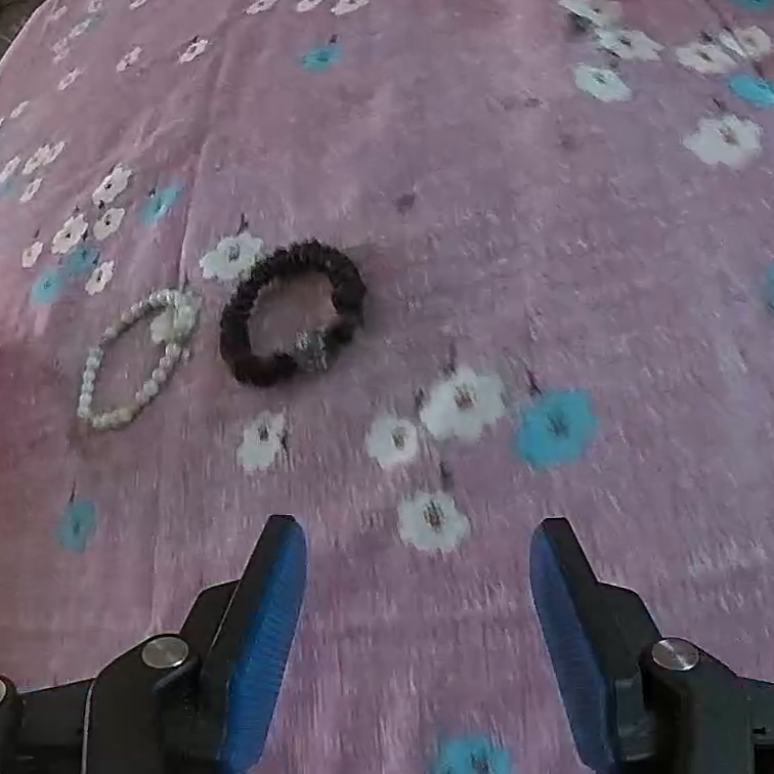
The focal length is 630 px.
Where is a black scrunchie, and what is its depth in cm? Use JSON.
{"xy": [314, 352], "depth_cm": 20.5}
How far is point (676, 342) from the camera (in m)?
0.17
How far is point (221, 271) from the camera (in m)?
0.24
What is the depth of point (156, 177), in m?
0.29
